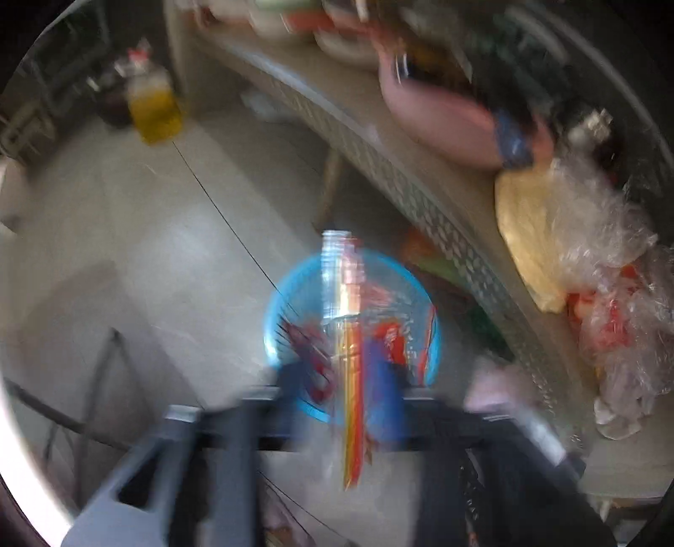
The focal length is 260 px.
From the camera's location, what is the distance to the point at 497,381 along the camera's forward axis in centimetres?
49.0

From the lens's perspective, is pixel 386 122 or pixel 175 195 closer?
pixel 386 122

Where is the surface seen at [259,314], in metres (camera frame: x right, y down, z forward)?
(-0.165, 0.065, 0.535)

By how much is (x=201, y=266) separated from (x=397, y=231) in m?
0.475

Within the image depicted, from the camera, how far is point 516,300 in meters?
0.235

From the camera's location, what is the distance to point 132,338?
459 mm

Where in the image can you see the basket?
(278, 337)

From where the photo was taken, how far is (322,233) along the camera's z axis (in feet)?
2.004

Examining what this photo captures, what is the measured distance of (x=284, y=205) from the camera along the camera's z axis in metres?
0.618

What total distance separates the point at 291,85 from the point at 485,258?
334mm

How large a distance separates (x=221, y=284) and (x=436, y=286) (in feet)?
1.609

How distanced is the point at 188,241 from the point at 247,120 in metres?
0.459

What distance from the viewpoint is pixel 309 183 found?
0.650 m

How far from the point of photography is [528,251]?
23.2cm

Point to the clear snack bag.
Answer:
[350, 337]

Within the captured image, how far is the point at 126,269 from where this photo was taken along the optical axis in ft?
1.636

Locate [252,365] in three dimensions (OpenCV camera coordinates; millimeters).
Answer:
(-175, 169, 502)

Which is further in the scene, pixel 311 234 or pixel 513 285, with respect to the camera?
pixel 311 234
